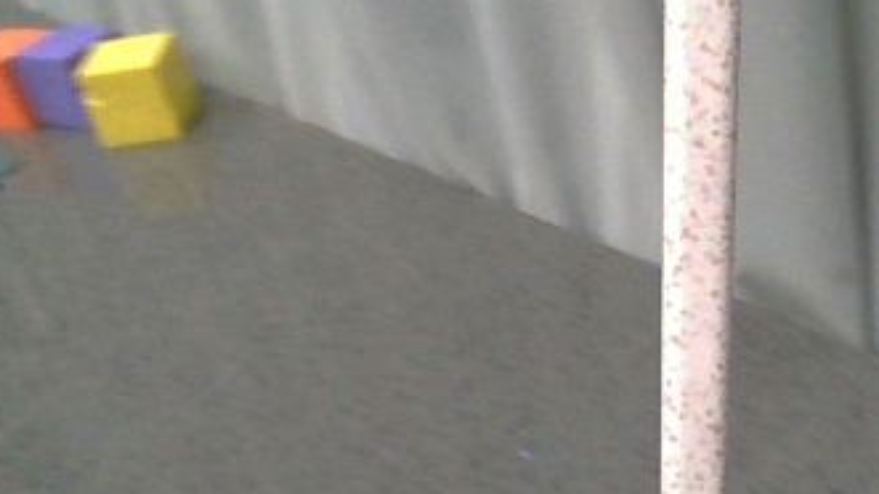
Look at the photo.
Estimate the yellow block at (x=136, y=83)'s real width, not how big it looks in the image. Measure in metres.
I'd say 0.082 metres.
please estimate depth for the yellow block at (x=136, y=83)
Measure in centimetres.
I'd say 78.7 centimetres.
